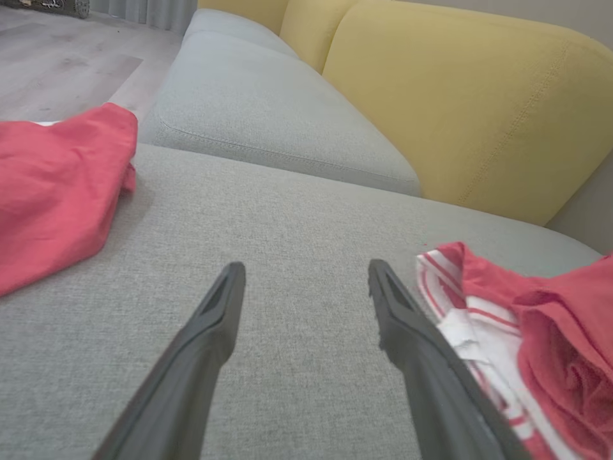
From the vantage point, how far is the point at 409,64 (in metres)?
0.854

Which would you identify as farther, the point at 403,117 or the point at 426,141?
the point at 403,117

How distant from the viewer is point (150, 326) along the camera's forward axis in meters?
0.163

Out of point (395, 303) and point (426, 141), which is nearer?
point (395, 303)

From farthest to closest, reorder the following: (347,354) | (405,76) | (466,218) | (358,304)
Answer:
(405,76)
(466,218)
(358,304)
(347,354)

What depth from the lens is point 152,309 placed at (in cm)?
17.1

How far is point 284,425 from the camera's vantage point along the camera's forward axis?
0.145 metres

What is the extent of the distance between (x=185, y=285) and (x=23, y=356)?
0.082m

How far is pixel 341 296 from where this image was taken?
0.223 m

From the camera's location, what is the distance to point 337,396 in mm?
165

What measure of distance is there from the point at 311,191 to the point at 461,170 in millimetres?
438

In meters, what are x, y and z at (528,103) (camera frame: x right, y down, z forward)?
(0.392, -0.223, 0.552)

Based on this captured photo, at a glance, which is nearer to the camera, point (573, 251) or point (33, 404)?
point (33, 404)

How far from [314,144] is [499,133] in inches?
13.62

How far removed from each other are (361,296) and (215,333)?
16.7cm

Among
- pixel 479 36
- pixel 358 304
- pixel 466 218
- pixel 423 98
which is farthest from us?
pixel 423 98

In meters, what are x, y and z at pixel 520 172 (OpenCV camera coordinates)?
(0.420, -0.113, 0.613)

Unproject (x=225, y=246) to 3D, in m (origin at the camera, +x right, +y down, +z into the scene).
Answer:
(-0.059, 0.012, 0.230)

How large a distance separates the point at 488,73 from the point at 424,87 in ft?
0.607

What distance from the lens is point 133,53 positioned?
200.9 centimetres

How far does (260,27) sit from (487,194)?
80.12 inches

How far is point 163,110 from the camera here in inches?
20.81

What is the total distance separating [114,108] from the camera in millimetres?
231
